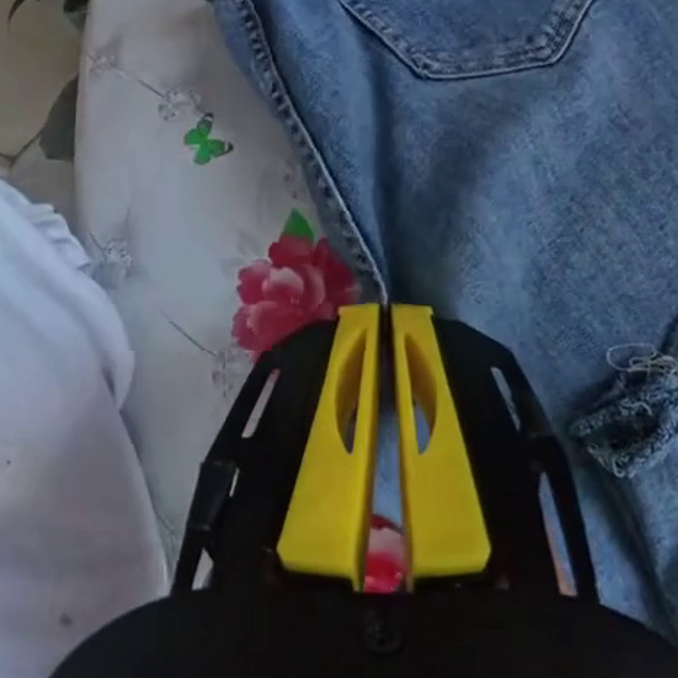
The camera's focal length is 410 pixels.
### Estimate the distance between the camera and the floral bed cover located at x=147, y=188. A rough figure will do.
0.33 m

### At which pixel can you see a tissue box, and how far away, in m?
no tissue box in view

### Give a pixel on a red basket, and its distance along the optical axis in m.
not visible

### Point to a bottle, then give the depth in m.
no bottle in this image

